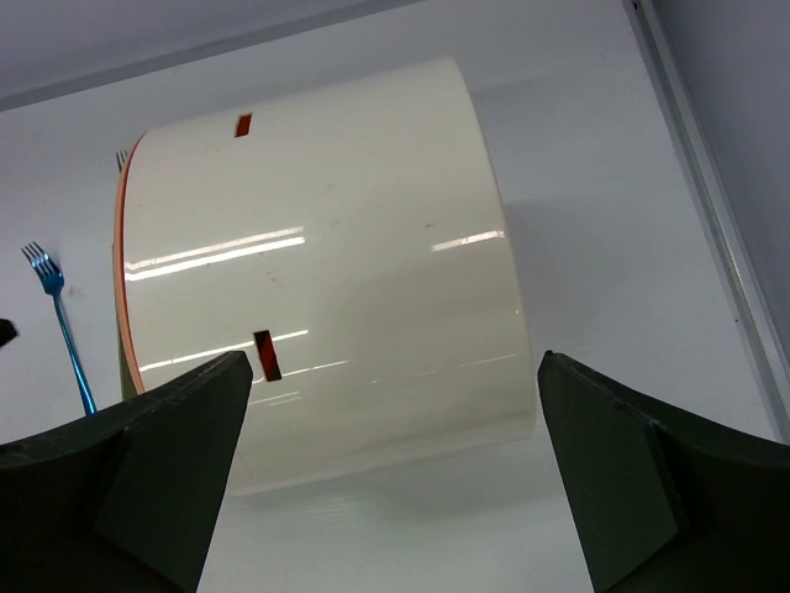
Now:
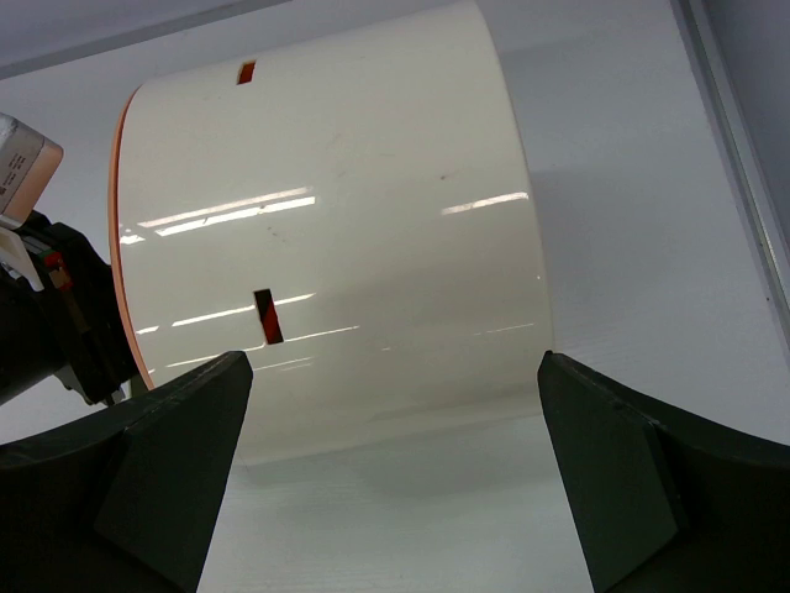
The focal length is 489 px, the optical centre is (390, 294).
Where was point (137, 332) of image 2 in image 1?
[141, 369]
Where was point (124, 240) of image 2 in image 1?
[129, 277]
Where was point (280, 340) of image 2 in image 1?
[279, 376]
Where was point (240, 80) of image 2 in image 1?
[237, 133]
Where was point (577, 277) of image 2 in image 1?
[558, 301]
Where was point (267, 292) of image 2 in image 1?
[266, 333]
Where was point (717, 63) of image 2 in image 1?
[682, 98]
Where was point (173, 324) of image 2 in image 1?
[176, 360]
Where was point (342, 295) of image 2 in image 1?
[335, 331]
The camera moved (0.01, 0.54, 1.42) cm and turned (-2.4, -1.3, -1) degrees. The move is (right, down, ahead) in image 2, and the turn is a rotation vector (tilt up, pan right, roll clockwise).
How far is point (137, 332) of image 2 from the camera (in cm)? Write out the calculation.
Match in image 1: (141, 369)
Lens distortion: small
Without the rotation = (141, 369) rotated by (2.4, 1.3, 1) degrees = (155, 343)
Parallax in x = 155 - 137 = 18 px
Pixels from centre = 155 - 390 = -235 px
Depth = (focal length * move right - pixels from centre * move ahead) / parallax = (489 * 0.01 - (-235) * 1.42) / 18 = (4.89 - (-333.7)) / 18 = 338.59 / 18 = 18.8 cm
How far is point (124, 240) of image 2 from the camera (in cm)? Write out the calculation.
Match in image 1: (129, 277)
Lens distortion: small
Without the rotation = (129, 277) rotated by (2.4, 1.3, 1) degrees = (143, 252)
Parallax in x = 143 - 124 = 19 px
Pixels from centre = 143 - 390 = -247 px
Depth = (focal length * move right - pixels from centre * move ahead) / parallax = (489 * 0.01 - (-247) * 1.42) / 19 = (4.89 - (-350.74)) / 19 = 355.63 / 19 = 18.7 cm
